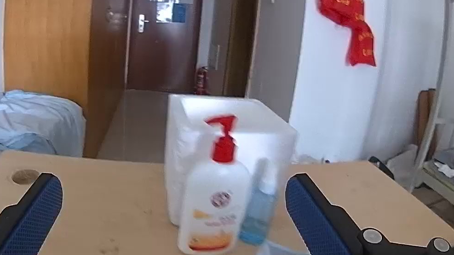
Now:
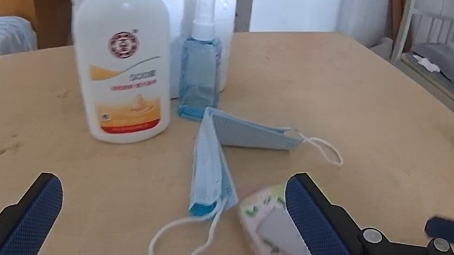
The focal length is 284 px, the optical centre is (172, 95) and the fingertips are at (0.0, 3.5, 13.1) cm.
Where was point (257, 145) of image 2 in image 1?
out of view
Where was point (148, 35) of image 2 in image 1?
[236, 193]
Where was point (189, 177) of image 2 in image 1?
out of view
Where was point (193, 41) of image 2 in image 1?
[259, 193]
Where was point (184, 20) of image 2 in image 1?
[255, 175]
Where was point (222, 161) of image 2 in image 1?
out of view
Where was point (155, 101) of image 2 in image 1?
[230, 233]
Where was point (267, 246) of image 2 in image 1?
out of view
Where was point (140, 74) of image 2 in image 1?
[226, 216]
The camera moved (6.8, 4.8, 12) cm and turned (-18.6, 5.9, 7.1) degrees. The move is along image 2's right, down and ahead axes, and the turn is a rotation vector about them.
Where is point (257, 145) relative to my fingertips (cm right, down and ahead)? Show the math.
Same point in image 1: out of view, so can't triangulate
Estimated depth ≈ 25.6 cm
Right of the camera ≈ 8.0 cm
Down from the camera ≈ 4.7 cm
Offset = (right, down, depth) - fingertips = (8.0, 4.7, 25.6) - (0.0, 3.5, 13.1) = (8.0, 1.2, 12.5) cm
Would closing now pinch that exact spot? no
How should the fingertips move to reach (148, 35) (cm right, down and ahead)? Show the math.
Same point in image 1: (236, 193)
Lens distortion: too large to triangulate
Estimated depth ≈ 21.9 cm
Right of the camera = (x - centre x) · depth / focal length = (148 - 172) · 21.9 / 284 = -1.9 cm
Down from the camera = (y - centre y) · depth / focal length = (35 - 95) · 21.9 / 284 = -4.6 cm
Offset = (right, down, depth) - fingertips = (-1.9, -4.6, 21.9) - (0.0, 3.5, 13.1) = (-1.9, -8.1, 8.8) cm
Would closing now pinch that exact spot? no
